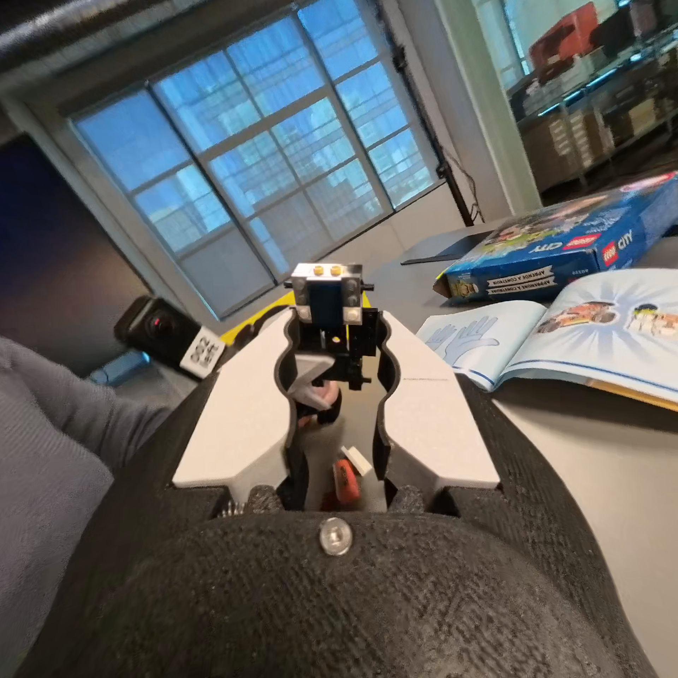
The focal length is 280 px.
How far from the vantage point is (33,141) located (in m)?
1.215

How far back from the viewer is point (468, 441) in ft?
0.233

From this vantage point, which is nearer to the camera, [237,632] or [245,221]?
[237,632]

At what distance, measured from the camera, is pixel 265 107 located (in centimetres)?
275.1

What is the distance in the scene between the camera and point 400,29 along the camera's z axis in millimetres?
2814

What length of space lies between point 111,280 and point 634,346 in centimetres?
176.2

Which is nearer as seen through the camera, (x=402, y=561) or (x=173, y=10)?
(x=402, y=561)

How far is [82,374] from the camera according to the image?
1396 mm

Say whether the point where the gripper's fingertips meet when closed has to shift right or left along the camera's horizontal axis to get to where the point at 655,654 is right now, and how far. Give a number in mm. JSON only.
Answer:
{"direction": "right", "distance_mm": 94}

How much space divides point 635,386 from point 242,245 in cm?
315.0

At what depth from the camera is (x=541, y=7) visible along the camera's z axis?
3.157 metres

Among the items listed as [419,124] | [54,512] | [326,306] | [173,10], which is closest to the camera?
[326,306]

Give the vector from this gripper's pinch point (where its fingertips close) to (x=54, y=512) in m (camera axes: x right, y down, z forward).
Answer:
(-0.229, 0.153, 0.076)

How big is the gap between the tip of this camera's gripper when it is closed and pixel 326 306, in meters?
0.016

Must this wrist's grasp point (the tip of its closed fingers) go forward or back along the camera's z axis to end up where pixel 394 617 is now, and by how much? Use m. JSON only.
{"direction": "back", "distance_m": 0.112}

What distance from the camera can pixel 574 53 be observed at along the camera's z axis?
2.616 metres

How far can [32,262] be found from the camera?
50.07 inches

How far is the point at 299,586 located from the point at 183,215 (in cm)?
331.7

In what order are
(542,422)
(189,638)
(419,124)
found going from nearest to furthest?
(189,638)
(542,422)
(419,124)

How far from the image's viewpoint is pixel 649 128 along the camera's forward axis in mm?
2781

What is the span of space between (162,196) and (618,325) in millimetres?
3370

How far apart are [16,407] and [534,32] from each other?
5.190m

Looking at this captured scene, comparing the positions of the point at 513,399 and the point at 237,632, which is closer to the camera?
the point at 237,632

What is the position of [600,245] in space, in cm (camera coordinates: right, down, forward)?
(20.0, -7.1, 21.8)

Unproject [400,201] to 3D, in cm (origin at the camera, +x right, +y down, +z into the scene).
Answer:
(69.8, -155.7, 322.0)

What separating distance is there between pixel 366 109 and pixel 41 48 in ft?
8.256

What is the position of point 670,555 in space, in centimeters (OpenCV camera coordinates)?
(11.5, 7.5, 9.8)
